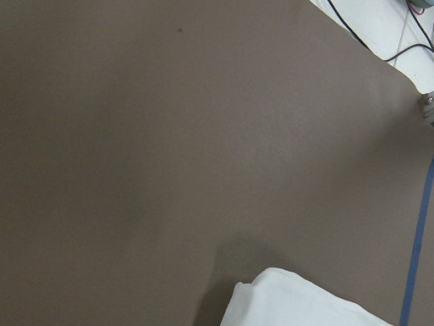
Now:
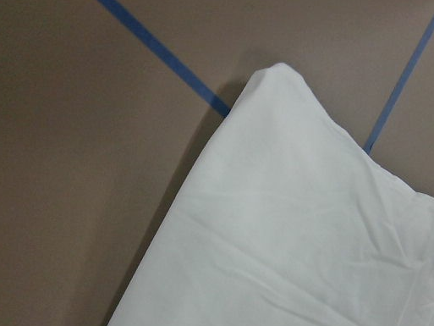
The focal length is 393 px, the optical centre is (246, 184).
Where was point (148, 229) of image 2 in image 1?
out of view
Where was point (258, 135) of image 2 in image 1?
out of view
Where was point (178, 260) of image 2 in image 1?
out of view
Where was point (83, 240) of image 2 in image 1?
out of view
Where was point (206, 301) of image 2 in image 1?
out of view
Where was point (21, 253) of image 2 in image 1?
out of view
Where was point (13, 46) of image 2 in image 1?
out of view
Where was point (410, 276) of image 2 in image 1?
out of view
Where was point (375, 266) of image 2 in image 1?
out of view
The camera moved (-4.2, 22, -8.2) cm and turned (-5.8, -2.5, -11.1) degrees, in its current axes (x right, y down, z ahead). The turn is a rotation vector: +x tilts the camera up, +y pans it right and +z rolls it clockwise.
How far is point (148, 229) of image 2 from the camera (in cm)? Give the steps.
Match in image 1: out of view, so can't triangulate
Depth by eye ~ 28.9 cm
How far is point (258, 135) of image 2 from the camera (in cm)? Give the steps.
Match in image 1: out of view, so can't triangulate
Depth by eye ~ 33.4 cm
